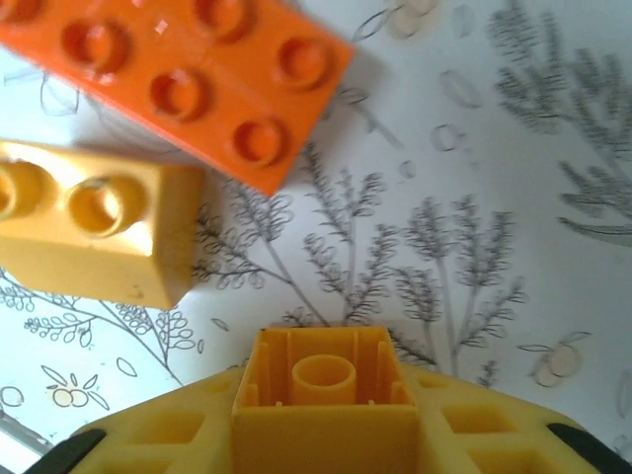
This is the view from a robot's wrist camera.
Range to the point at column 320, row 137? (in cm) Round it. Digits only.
9
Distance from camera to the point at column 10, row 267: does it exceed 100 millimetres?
No
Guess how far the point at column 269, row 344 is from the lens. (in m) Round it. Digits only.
0.09
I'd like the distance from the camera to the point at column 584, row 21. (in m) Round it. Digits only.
0.09
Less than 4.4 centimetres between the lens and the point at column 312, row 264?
No
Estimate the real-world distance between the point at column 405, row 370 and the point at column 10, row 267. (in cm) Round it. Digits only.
8
